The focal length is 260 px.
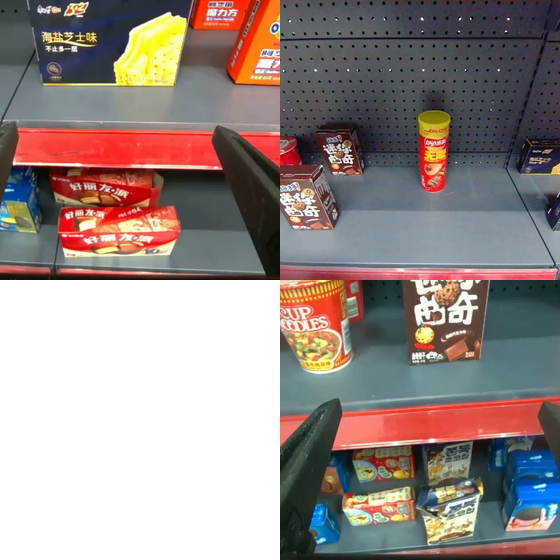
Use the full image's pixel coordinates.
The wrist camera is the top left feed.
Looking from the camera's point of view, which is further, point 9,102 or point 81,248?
point 81,248

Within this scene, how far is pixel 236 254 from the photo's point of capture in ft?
2.047

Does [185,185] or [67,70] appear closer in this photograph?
[67,70]

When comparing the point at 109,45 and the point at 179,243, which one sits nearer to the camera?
the point at 109,45

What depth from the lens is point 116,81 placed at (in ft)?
1.038

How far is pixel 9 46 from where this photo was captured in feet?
1.252

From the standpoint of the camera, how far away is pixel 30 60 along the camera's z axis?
0.357 meters

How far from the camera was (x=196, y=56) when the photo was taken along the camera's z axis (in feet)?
1.312

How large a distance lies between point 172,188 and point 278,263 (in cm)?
62.6

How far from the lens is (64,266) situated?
543 mm

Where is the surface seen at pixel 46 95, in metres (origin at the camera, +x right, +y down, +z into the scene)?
(-0.113, -0.054, 0.297)

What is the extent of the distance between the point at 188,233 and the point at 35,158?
19.11 inches

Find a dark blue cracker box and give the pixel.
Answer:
[113,39]

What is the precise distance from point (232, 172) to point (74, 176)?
0.502 meters

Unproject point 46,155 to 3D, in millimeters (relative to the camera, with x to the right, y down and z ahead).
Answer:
(-99, 16, 261)

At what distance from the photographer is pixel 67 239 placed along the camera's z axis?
50.7 centimetres

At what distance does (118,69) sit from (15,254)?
19.37 inches

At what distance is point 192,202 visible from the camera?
0.689 m
